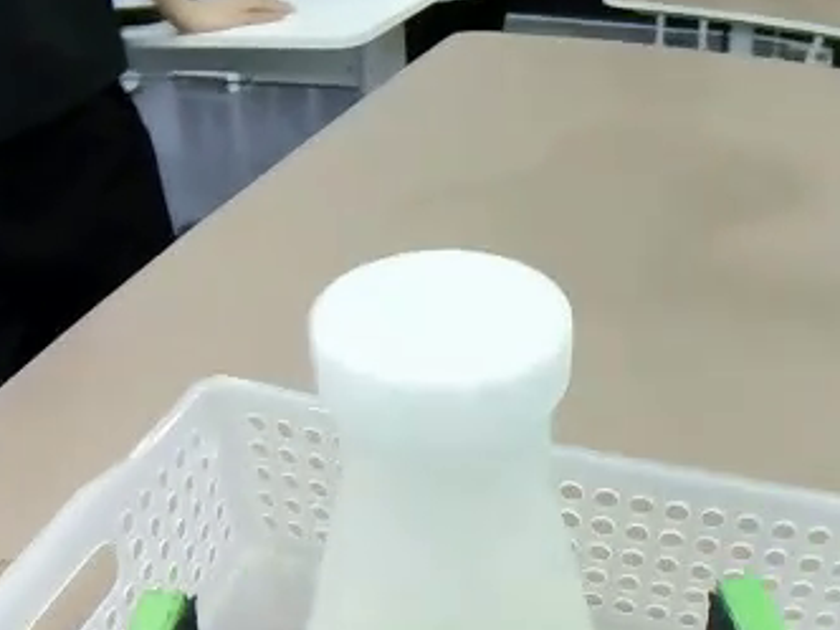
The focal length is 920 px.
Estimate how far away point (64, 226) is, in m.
1.164
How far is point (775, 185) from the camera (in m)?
0.685
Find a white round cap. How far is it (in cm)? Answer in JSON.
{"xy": [428, 337], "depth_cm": 17.1}
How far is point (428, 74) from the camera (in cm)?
93.5
